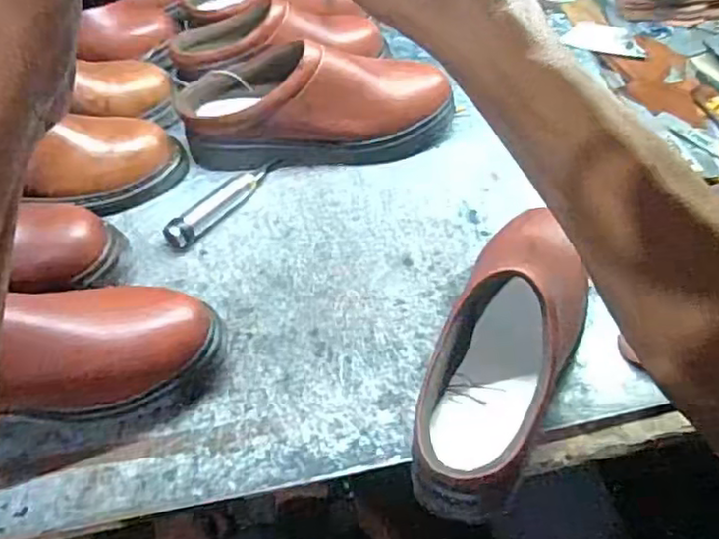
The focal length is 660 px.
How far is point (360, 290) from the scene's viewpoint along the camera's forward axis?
2.055ft

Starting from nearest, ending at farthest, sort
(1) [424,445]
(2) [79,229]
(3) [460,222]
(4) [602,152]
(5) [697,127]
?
1. (4) [602,152]
2. (1) [424,445]
3. (2) [79,229]
4. (3) [460,222]
5. (5) [697,127]

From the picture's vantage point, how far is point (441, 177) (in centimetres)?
73.0

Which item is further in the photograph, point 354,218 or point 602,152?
point 354,218

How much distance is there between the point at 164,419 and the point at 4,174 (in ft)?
1.147

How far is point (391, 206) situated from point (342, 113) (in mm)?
109

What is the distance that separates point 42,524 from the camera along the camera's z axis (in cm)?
50.4

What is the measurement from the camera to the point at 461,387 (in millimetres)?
506

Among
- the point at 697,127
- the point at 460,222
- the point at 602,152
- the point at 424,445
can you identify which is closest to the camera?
the point at 602,152

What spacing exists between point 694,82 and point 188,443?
759 millimetres

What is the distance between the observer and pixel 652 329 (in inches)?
11.25

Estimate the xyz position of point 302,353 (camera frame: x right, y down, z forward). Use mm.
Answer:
(-48, 72, 586)

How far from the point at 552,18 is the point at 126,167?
24.65 inches

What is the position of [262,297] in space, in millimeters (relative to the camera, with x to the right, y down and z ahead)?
(-87, 25, 627)

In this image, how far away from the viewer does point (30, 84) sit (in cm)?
23.1

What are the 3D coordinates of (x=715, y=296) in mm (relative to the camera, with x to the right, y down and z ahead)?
(151, 12, 267)

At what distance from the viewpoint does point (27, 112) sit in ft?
0.773

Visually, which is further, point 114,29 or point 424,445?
point 114,29

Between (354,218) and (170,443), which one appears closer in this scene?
(170,443)

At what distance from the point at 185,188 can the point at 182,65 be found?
16.8 centimetres

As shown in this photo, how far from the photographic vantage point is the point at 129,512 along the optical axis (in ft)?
1.677

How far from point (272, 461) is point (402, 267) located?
0.217 meters

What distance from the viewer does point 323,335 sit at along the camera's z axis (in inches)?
23.52
